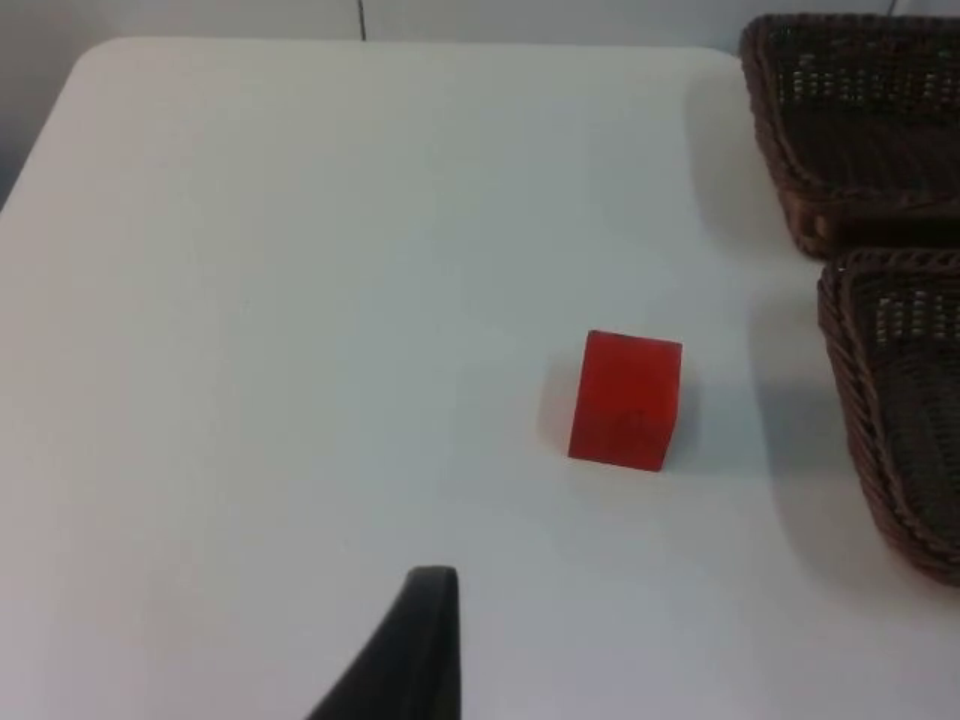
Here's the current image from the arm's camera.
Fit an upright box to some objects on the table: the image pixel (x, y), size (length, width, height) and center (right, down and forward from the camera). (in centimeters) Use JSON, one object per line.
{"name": "red cube", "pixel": [626, 414], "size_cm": [4.9, 4.8, 4.9], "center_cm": [7.4, 2.4, 47.1]}

